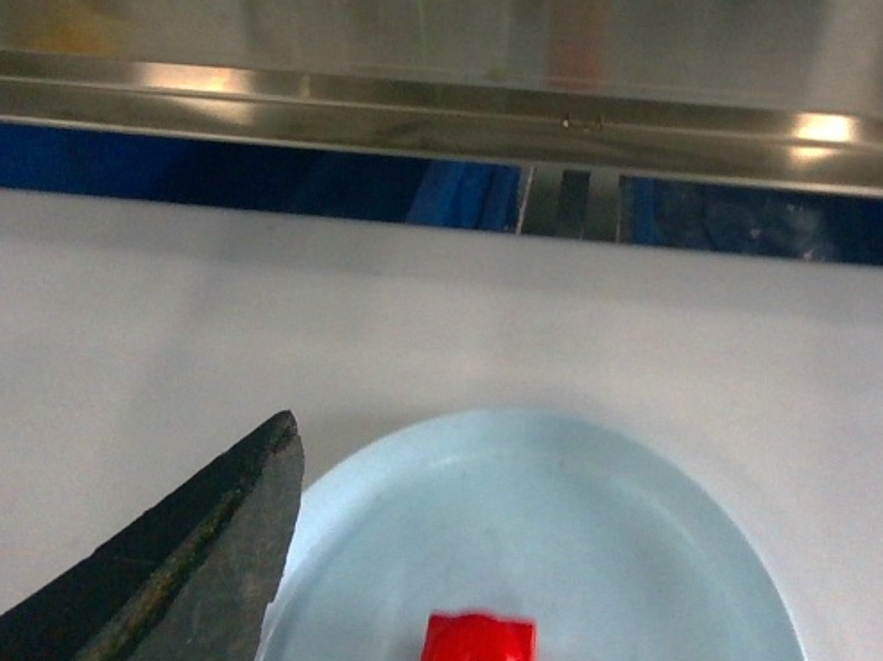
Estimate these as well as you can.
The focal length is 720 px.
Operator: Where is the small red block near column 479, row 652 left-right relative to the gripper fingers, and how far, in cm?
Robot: left: 2.7
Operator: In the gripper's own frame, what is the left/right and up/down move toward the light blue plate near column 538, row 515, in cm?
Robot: left: 1.1, down: 12.4
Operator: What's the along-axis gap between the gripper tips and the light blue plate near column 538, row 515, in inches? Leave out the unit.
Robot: 3.7
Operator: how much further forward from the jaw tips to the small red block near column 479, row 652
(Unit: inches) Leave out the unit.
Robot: 1.6
